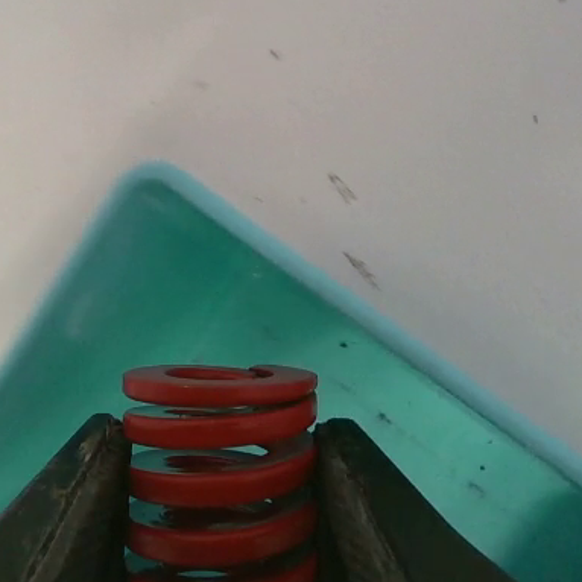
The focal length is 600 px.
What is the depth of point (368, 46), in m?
0.166
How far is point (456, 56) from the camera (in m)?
0.158
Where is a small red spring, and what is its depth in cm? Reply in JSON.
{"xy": [222, 520], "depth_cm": 7.9}
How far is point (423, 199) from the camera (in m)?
0.155
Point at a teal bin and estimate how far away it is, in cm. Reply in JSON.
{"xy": [175, 280], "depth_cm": 17.0}
